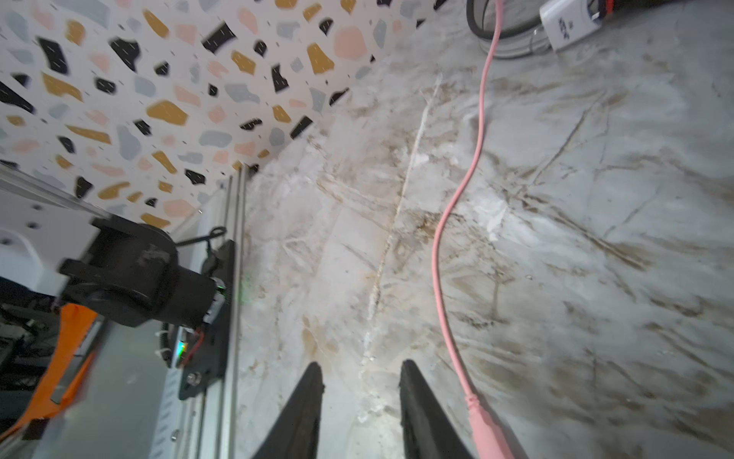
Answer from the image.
[INFO] in-plane offset from the tool axis to the plug located at (x=486, y=429) (cm): 7.0 right; 6.9 down
[INFO] camera depth of the plug located at (x=486, y=429) (cm): 14.1
